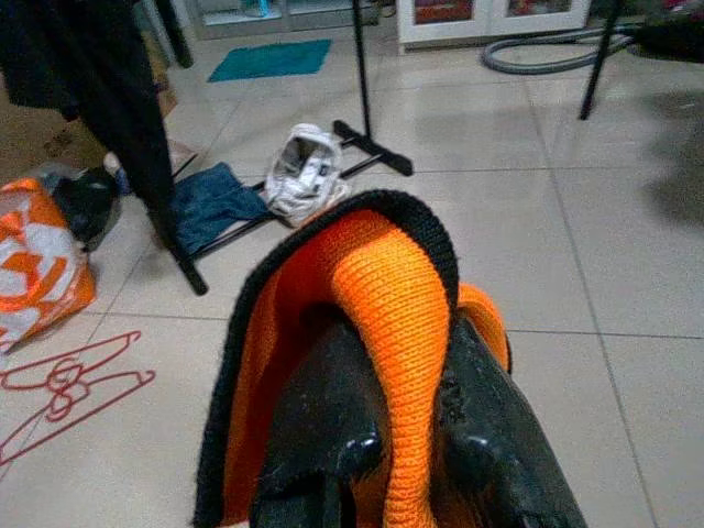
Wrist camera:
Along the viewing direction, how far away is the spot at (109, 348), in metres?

0.998 metres

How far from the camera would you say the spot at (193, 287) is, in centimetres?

105.8 centimetres

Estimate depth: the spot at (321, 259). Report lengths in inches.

2.8 inches

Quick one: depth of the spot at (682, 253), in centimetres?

93.2 centimetres

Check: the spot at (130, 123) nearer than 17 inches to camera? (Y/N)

N

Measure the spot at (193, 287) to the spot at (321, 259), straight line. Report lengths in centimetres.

105.7 centimetres

